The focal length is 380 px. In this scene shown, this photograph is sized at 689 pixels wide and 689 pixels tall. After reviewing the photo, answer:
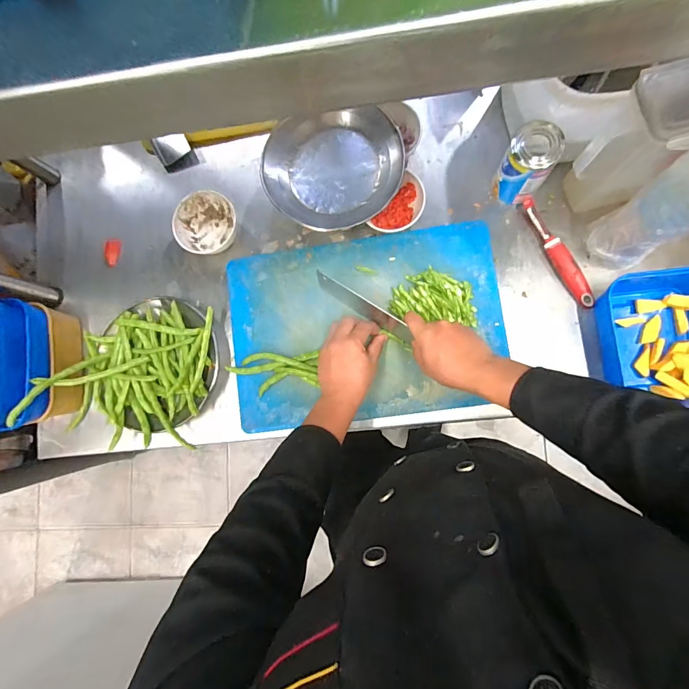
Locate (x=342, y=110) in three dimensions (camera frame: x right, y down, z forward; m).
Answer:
(-0.003, -0.358, 0.577)

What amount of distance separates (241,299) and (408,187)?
13.34 inches

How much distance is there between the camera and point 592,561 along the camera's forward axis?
219mm

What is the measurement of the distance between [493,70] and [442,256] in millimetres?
252

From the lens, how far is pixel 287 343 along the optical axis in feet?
2.05

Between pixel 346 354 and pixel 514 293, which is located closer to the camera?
pixel 346 354

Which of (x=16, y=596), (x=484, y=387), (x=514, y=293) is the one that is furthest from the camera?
(x=16, y=596)

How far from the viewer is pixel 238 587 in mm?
334

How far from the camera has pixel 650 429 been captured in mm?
313

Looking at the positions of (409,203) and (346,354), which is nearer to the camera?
(346,354)

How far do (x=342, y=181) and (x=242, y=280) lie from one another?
23.4 cm

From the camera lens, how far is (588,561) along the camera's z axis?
0.22 metres

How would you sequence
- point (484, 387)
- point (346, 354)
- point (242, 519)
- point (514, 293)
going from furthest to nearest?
point (514, 293)
point (346, 354)
point (484, 387)
point (242, 519)

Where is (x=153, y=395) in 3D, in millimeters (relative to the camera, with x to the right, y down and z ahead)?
(-317, 84, 642)

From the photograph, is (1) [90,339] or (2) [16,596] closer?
(1) [90,339]

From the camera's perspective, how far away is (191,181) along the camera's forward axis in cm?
70.7

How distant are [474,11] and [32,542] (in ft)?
7.18

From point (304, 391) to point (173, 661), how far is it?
37.3 centimetres

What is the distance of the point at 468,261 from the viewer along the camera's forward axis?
606 millimetres

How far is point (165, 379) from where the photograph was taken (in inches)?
25.17

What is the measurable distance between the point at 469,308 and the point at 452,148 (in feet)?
0.96

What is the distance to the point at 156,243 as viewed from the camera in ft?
2.31

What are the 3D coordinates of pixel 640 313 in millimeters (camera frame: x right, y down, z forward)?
(459, -48, 572)
